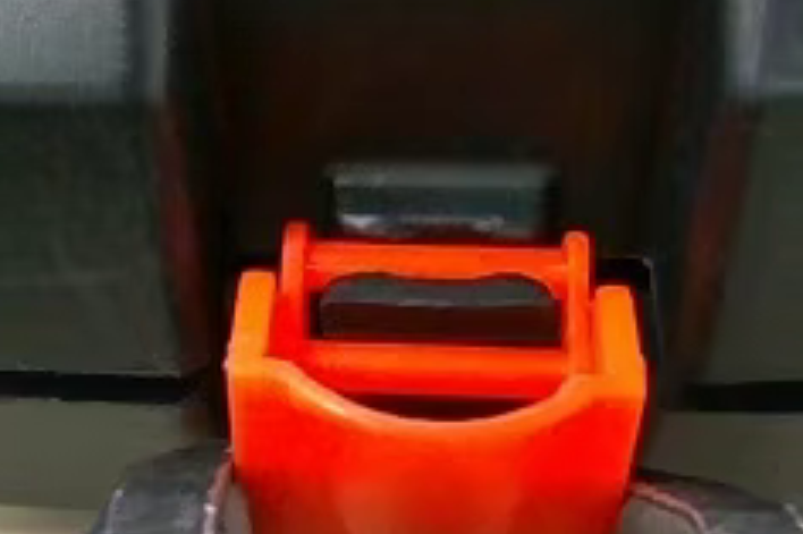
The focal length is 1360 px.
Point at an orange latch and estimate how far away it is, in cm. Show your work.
Pixel: (433, 477)
Edge pixels: (229, 437), (637, 451)
Span in the image = √((637 - 229)² + (451 - 437)²) = 408 px
Real span ≈ 2.7 cm
Depth = focal length · real span / span in the image = 1360 · 2.7 / 408 = 9.0 cm
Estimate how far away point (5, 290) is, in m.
0.10
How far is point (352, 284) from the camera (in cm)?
9.3
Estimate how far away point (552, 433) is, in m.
0.09
